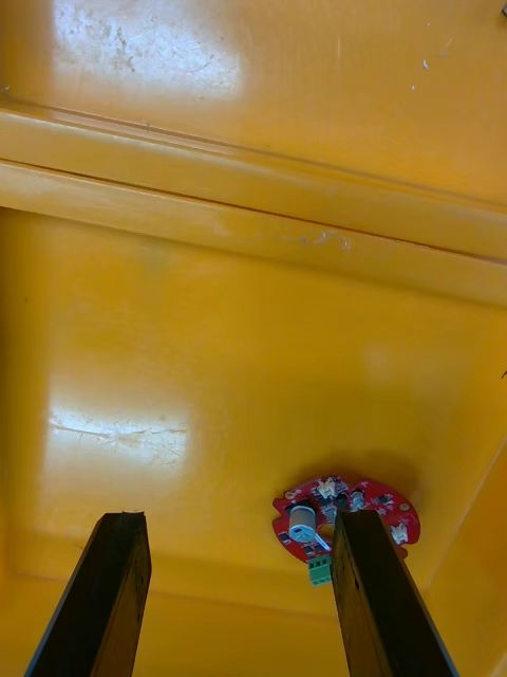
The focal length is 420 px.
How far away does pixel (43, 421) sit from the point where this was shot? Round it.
About 10 inches.

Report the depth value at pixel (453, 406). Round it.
About 10 inches.

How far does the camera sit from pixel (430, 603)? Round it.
About 12 inches.

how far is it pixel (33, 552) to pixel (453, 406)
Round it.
About 12 inches.

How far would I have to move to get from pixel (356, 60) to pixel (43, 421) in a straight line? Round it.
About 10 inches.

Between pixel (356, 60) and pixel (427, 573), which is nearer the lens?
Pixel (356, 60).

